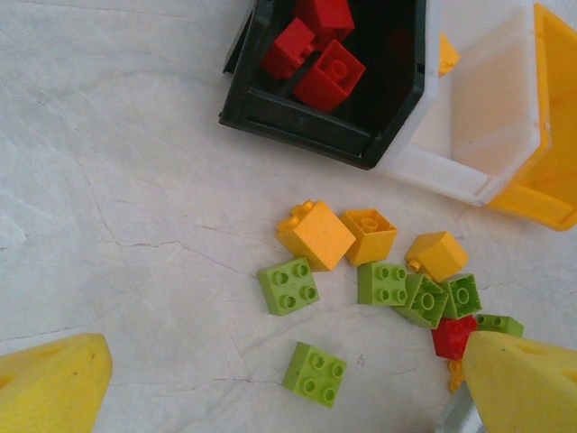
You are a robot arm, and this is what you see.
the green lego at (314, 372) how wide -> For the green lego at (314, 372), the width is 3.7 cm.
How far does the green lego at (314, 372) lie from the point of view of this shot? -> Along the camera's viewing axis, the green lego at (314, 372) is 23.2 cm out.
